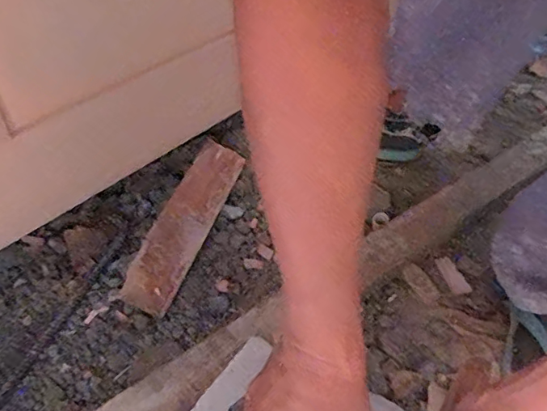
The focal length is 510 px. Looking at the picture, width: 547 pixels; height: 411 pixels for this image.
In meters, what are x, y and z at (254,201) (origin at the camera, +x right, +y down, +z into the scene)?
(-0.029, -0.007, 0.781)

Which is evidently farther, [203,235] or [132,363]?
[203,235]

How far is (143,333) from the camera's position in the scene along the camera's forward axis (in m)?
0.629

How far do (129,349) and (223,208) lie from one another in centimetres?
24.2

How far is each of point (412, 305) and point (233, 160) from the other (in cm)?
33.4

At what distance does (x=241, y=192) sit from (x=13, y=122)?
1.151 feet

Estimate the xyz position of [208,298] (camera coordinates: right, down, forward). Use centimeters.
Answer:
(-8.5, 12.3, 67.1)

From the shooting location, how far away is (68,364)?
0.594m

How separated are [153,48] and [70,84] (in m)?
0.113

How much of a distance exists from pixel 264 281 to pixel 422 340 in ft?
0.714

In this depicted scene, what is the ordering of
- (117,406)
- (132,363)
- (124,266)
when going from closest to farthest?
(117,406), (132,363), (124,266)

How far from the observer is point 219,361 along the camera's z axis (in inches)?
22.38

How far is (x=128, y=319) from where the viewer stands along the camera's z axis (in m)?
0.638

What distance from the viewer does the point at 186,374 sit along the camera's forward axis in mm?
552

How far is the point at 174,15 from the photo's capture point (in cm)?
62.3

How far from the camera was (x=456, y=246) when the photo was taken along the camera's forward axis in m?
0.731

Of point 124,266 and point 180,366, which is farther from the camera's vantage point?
point 124,266

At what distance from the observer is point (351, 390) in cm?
30.7

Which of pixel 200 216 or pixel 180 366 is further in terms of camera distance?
pixel 200 216

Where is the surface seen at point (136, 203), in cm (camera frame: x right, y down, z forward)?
(-19.9, -0.3, 73.8)

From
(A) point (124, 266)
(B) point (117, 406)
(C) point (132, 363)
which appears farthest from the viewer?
(A) point (124, 266)

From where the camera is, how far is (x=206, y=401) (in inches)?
16.97

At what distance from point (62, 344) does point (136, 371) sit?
0.314ft
